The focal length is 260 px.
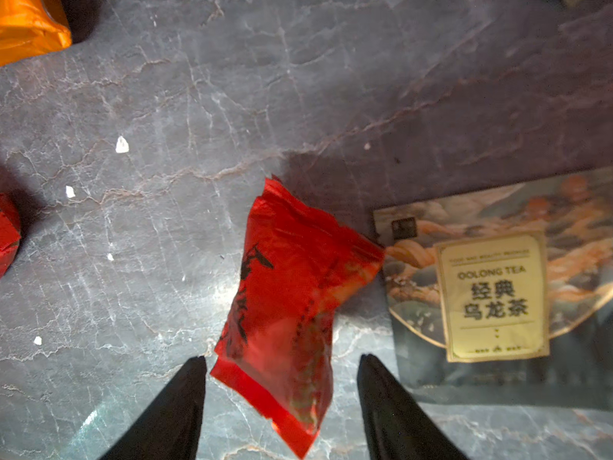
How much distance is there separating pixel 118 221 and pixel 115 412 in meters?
0.132

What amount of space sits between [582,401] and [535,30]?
0.451 ft

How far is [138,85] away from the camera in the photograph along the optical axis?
0.397 ft

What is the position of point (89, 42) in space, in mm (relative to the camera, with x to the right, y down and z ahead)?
(-112, -90, 120)

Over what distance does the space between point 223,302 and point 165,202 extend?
6.0 centimetres

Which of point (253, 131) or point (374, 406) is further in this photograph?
point (253, 131)

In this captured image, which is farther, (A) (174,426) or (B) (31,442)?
(B) (31,442)

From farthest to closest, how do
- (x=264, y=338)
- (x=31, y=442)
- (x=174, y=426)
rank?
(x=31, y=442)
(x=264, y=338)
(x=174, y=426)

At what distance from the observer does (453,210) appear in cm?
11.3

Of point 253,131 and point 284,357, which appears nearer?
point 284,357

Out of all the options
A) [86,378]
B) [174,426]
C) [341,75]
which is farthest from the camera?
[86,378]

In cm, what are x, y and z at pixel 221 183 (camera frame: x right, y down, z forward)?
(-4.3, -2.2, 12.5)

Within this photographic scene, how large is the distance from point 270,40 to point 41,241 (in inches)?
7.20

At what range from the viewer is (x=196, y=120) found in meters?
0.121

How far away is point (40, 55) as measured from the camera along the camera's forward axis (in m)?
0.125

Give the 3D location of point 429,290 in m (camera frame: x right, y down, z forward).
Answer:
(0.052, 0.024, 0.120)

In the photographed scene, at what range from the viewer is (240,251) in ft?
0.432

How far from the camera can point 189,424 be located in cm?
7.9

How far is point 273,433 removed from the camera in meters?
0.153

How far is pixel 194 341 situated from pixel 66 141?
0.131 metres

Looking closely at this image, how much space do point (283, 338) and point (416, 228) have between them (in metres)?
0.070

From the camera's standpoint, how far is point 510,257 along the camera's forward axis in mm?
114

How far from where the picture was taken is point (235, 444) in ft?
0.522
